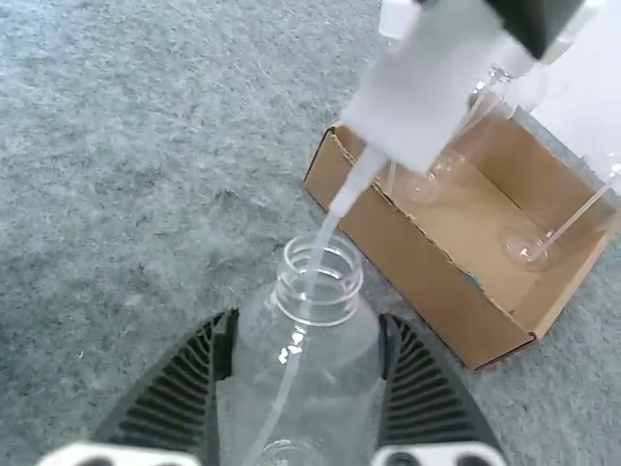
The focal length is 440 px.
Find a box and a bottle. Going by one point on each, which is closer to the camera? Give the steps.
Box: at (490, 306), depth ~ 24.8 cm
Bottle: at (307, 368), depth ~ 12.8 cm
Depths: 12.8 < 24.8
Closer: bottle
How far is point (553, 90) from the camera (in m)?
0.501
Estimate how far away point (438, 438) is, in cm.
8.4
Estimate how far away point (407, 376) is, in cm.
10.3
